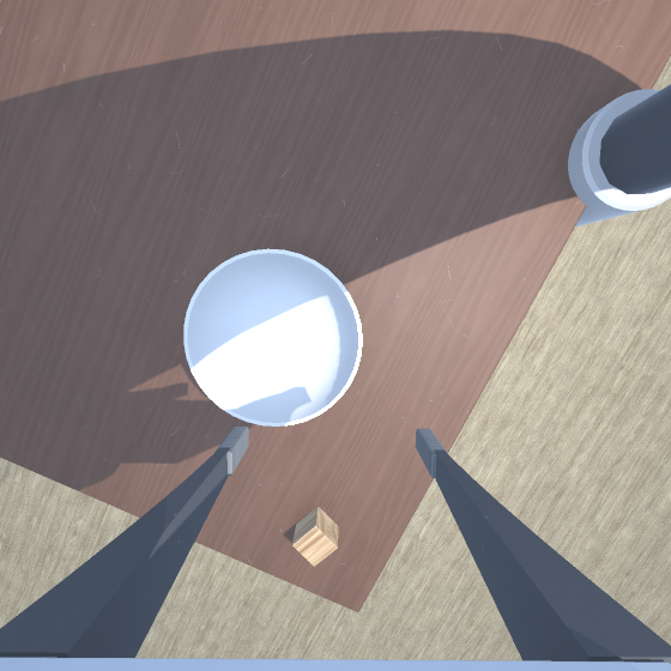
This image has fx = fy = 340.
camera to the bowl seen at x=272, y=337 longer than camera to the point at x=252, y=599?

No

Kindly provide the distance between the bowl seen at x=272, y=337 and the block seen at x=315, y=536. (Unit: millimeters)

185 mm

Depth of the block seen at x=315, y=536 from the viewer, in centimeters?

31.1 cm

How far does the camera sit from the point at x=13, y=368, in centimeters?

32.5 cm

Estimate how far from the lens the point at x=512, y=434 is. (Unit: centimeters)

129.1 cm

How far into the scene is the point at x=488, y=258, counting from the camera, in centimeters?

30.0 cm

